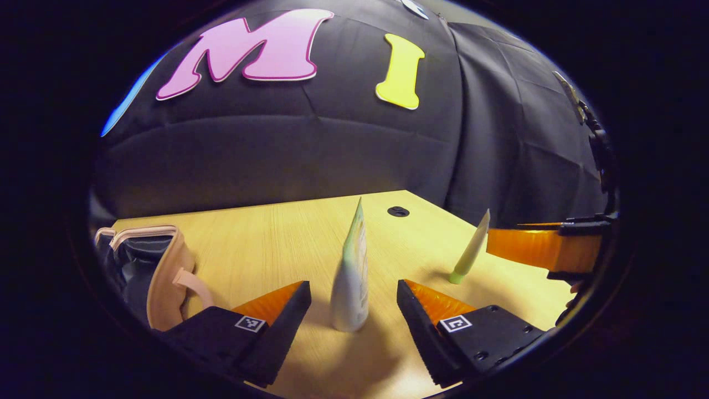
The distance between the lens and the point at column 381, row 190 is 21 inches.
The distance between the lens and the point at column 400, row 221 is 15 inches.
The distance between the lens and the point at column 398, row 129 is 17 inches.
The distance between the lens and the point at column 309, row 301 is 5 inches.
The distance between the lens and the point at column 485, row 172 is 20 inches.
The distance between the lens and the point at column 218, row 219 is 13 inches.
